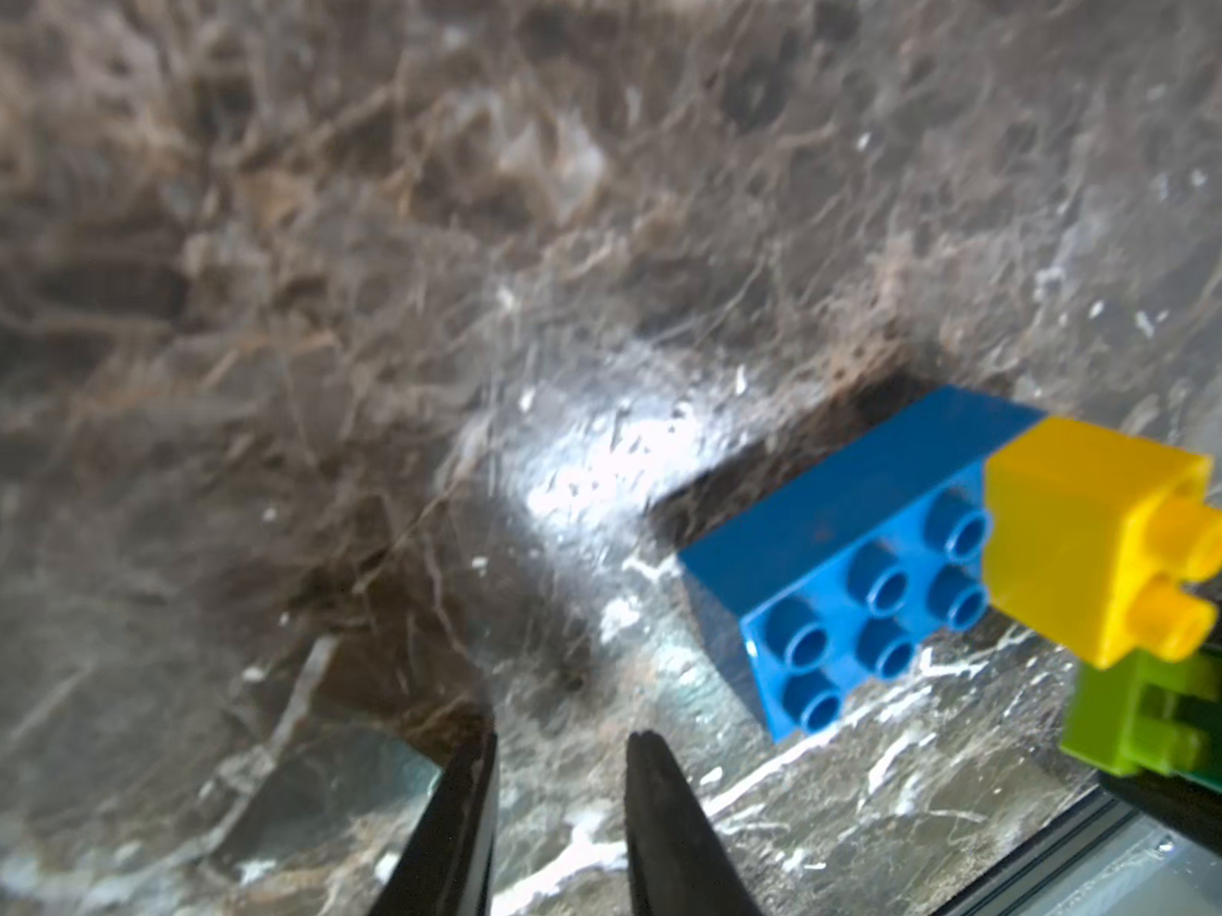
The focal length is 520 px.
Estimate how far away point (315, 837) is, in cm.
9.1
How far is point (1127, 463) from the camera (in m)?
0.074
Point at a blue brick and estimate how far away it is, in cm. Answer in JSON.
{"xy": [842, 569], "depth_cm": 8.3}
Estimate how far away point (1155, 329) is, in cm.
12.1
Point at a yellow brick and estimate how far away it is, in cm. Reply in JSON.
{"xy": [1105, 524], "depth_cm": 7.1}
